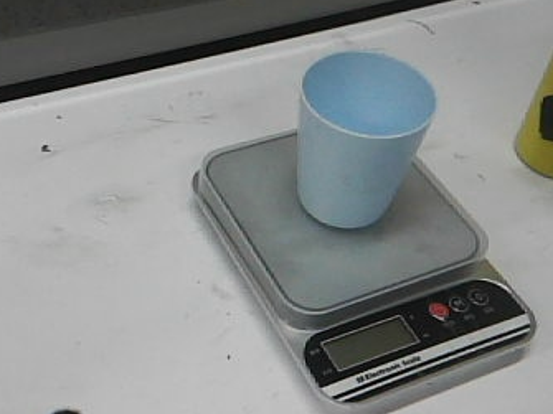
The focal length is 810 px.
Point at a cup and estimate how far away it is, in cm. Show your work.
Position in the image: (368, 104)
Edges: (355, 227), (373, 53)
Apparent size = √((373 − 355)² + (227 − 53)²) = 175 px
Physical size ≈ 10.0 cm
Distance from the camera = focal length × physical size ÷ apparent size = 810 × 10.0 ÷ 175 = 46.3 cm
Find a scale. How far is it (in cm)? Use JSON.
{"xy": [392, 310], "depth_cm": 47.0}
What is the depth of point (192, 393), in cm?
44.9
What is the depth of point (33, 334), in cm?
46.8
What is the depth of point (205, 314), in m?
0.49
